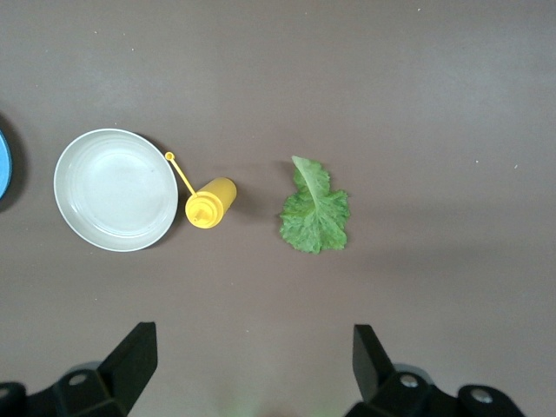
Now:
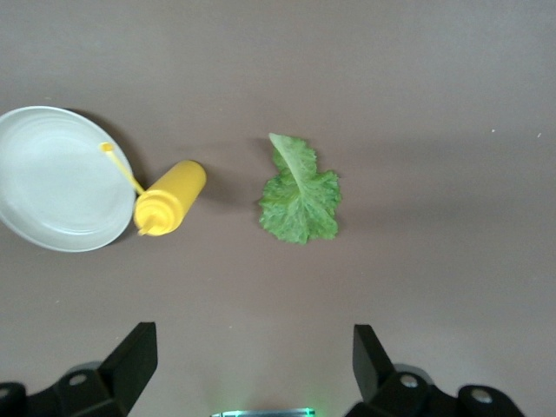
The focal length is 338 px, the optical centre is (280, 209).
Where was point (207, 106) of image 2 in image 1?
[242, 134]
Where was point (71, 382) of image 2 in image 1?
on the gripper
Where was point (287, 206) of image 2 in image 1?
[303, 218]
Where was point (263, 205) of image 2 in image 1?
[283, 217]
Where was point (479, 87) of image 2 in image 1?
[463, 125]
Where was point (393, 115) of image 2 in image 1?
[393, 145]
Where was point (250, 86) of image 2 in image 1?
[278, 119]
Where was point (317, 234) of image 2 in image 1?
[328, 245]
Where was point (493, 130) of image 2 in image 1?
[476, 161]
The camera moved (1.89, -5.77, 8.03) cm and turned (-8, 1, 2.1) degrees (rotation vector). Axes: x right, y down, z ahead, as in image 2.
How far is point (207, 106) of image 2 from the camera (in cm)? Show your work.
Match in image 1: (242, 134)
Lens distortion: small
Corrected for the turn = (242, 134) rotated by (8, -1, -2.1) degrees = (231, 84)
Disparity in x = 231 - 207 = 24 px
Pixels from centre = 231 - 280 = -49 px
Depth = (focal length * move right - pixels from centre * move ahead) / disparity = (338 * 1.89 - (-49) * 8.03) / 24 = (638.82 - (-393.47)) / 24 = 1032.29 / 24 = 43.0 cm
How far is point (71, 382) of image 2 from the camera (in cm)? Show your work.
Match in image 1: it moves with the camera, so can't triangulate
Depth by eye: about 10.2 cm
